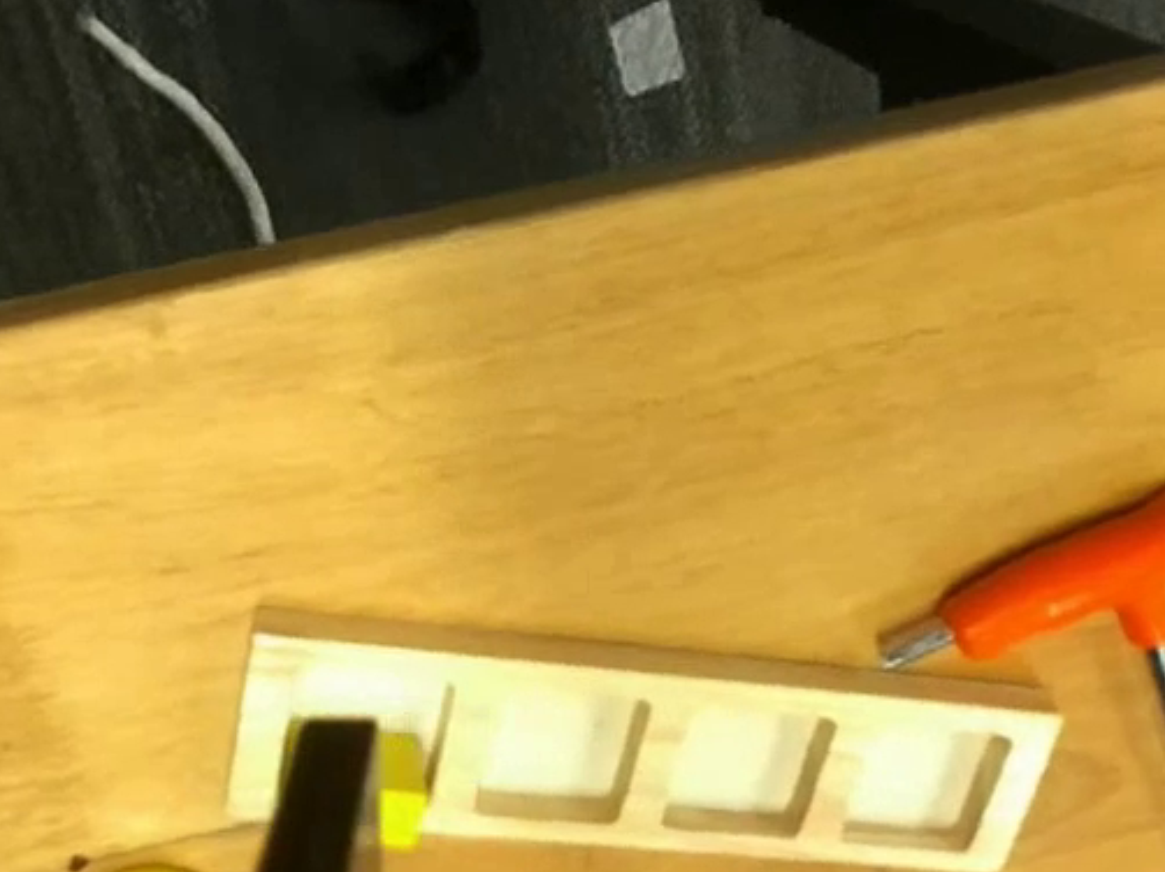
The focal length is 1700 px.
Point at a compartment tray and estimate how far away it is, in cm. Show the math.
Pixel: (655, 759)
Edge pixels: (240, 713), (1039, 792)
Span in pixels = √((1039 - 240)² + (792 - 713)²) = 803 px
True span ≈ 21.5 cm
Depth = focal length · true span / span in pixels = 1700 · 21.5 / 803 = 45.5 cm
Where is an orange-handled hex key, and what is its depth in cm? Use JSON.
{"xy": [1087, 573], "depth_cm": 42.9}
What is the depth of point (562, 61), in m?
1.246
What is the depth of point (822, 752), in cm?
44.8
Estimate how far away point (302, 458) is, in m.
0.397
